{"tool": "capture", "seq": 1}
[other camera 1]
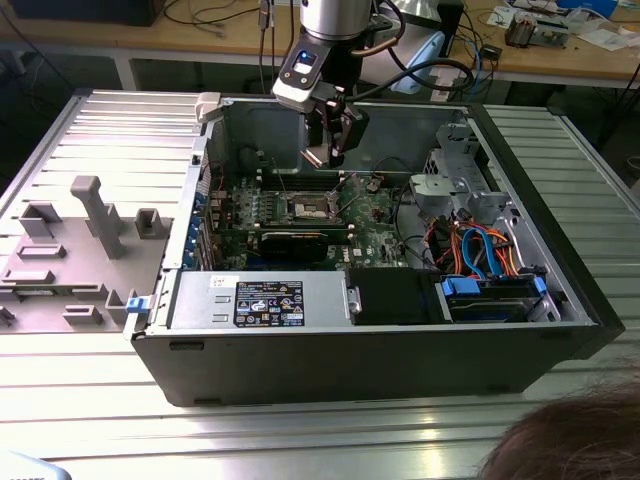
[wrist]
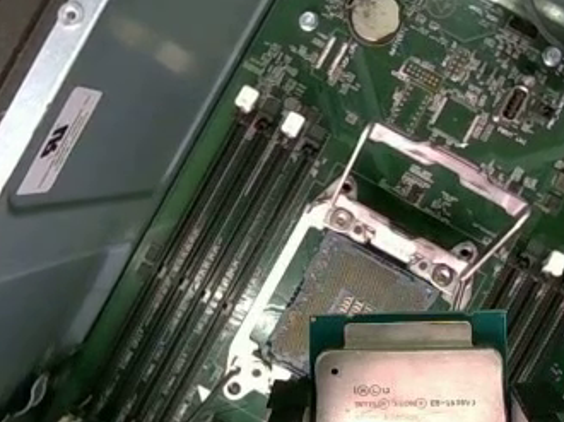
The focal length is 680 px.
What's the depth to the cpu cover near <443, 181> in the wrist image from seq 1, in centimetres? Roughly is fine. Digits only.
27
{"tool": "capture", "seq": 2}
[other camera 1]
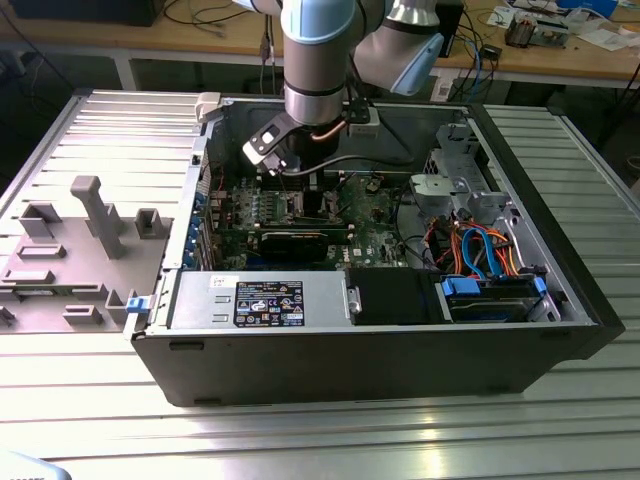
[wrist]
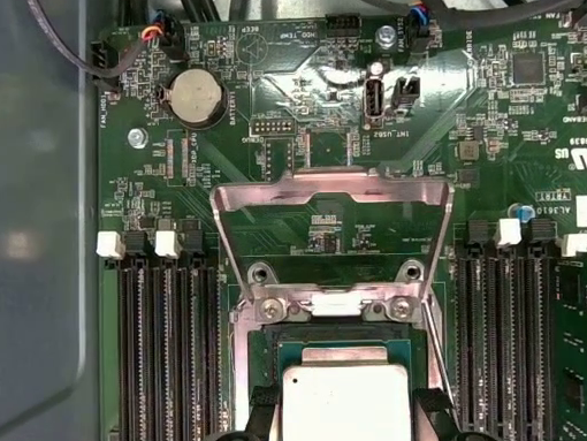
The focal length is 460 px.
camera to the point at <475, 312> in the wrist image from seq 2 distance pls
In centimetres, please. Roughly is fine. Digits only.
16
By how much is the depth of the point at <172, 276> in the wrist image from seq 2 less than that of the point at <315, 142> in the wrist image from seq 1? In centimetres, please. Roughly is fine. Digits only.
10
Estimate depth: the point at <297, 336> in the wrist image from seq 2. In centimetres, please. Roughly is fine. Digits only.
15
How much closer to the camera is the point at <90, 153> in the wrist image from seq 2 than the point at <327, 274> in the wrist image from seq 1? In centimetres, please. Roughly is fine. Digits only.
10
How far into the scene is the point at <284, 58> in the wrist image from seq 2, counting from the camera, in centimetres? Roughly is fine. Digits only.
17
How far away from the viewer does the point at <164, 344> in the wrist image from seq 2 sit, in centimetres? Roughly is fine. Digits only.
17
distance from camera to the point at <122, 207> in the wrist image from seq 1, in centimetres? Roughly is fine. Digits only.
25
